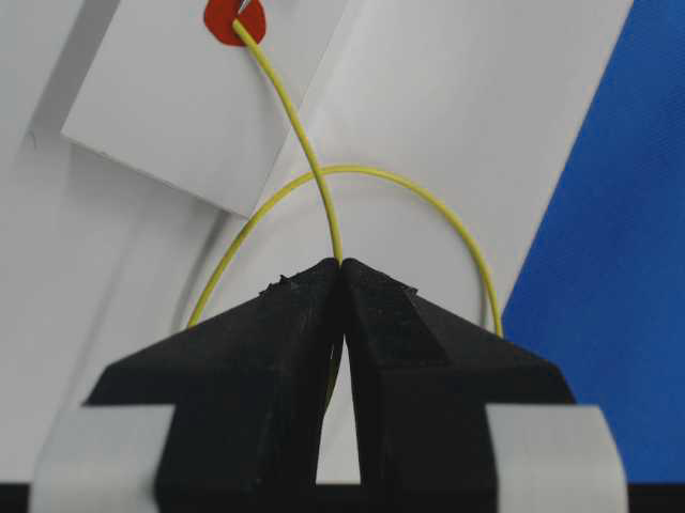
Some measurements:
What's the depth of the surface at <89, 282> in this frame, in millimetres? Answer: 193 millimetres.
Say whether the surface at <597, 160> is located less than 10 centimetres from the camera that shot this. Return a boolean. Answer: False
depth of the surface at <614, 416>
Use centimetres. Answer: 23.7 centimetres.
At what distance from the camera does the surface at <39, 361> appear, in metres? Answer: 0.192 metres.
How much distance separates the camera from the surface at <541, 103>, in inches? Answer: 8.6 inches.
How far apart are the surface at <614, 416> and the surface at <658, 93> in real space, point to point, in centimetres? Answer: 11.4 centimetres.
